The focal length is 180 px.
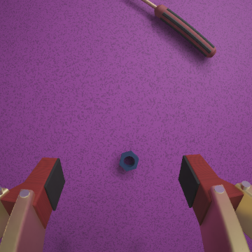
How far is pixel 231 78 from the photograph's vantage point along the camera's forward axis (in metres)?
0.167

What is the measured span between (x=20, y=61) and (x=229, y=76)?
223 millimetres

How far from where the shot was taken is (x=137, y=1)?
0.529 feet

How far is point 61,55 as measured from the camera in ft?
0.533

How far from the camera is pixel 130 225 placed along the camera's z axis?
0.562 ft

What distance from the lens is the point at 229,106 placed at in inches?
6.61

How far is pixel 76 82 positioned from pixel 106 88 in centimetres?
2.9

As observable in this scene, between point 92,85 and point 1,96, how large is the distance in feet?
0.340

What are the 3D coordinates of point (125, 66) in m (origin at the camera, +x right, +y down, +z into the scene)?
(0.000, -0.056, 0.164)

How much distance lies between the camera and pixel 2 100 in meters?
0.163

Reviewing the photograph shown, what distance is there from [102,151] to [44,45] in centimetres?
12.4

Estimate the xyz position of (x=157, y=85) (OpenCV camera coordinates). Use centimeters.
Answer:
(2.9, -3.9, 16.6)

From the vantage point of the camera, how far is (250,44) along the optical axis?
165 millimetres

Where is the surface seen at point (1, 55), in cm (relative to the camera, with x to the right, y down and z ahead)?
(-14.2, -8.2, 16.0)

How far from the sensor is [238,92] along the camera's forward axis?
0.168 metres

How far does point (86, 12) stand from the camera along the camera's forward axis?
0.161 metres
